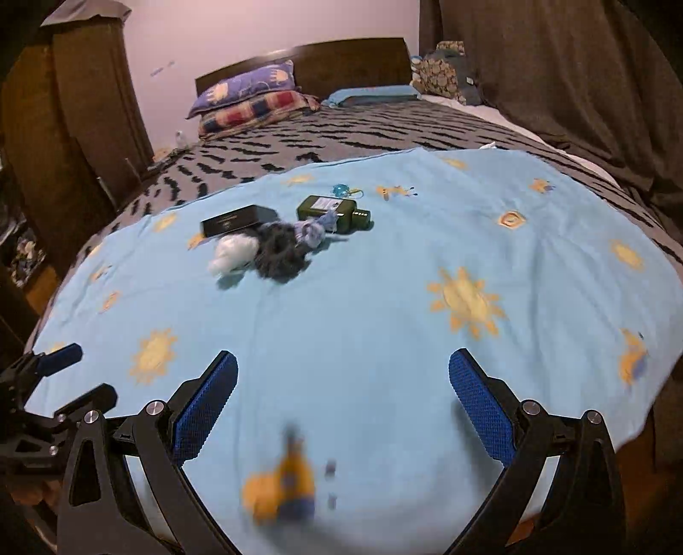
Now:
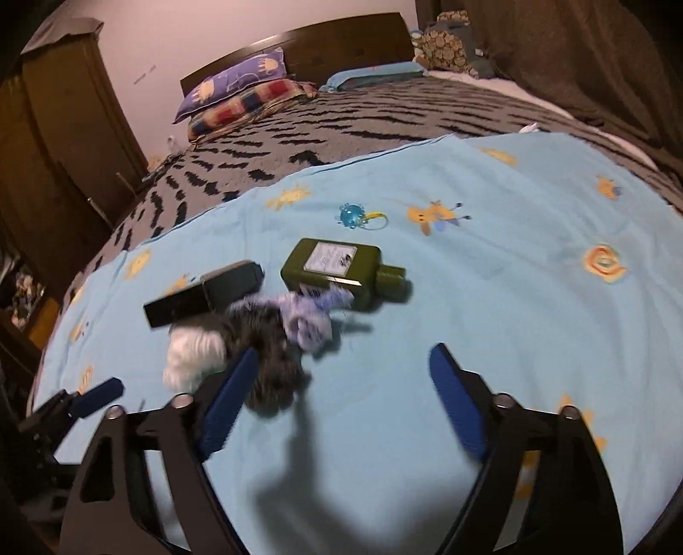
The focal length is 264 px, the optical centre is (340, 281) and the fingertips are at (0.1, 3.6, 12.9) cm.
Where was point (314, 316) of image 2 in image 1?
[317, 225]
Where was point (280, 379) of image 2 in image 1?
[294, 256]
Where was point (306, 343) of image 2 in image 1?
[310, 239]
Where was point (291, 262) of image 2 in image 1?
[303, 205]
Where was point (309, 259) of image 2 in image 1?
[314, 204]
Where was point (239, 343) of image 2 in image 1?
[269, 241]
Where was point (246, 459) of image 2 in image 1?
[265, 303]
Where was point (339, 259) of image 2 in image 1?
[332, 204]
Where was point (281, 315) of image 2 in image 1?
[295, 230]
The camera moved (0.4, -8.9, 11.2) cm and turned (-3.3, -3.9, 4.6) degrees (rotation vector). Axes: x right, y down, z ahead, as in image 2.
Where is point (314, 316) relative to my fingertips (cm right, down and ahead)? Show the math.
In image 1: (317, 225)
Lens distortion: small
Without the rotation = (317, 225) rotated by (3.3, 3.9, -4.6) degrees = (330, 211)
Parallax in y = 211 - 316 = -105 px
Pixels from centre = 211 - 281 = -70 px
Depth = (focal length * move down - pixels from centre * move ahead) / parallax = (264 * (-8.9) - (-70) * 11.2) / (-105) = (-2349.6 - (-784)) / (-105) = -1565.6 / (-105) = 14.9 cm
Right of the camera = (x - centre x) * depth / focal length = (314 - 340) * 14.9 / 264 = -1.5 cm
Down from the camera = (y - centre y) * depth / focal length = (316 - 281) * 14.9 / 264 = 2.0 cm
From the fingertips = (right, down, depth) - fingertips = (-1.5, 2.0, 14.9) - (0.1, 3.6, 12.9) = (-1.6, -1.6, 2.0) cm
Between the fingers? no
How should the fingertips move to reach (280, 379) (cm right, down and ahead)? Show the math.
In image 1: (294, 256)
Lens distortion: small
Without the rotation = (294, 256) rotated by (3.3, 3.9, -4.6) degrees = (310, 244)
Parallax in y = 244 - 379 = -135 px
Pixels from centre = 244 - 281 = -37 px
Depth = (focal length * move down - pixels from centre * move ahead) / parallax = (264 * (-8.9) - (-37) * 11.2) / (-135) = (-2349.6 - (-414.4)) / (-135) = -1935.2 / (-135) = 14.3 cm
Right of the camera ≈ -3.5 cm
Down from the camera ≈ 5.7 cm
From the fingertips = (right, down, depth) - fingertips = (-3.5, 5.7, 14.3) - (0.1, 3.6, 12.9) = (-3.6, 2.1, 1.4) cm
Between the fingers? no
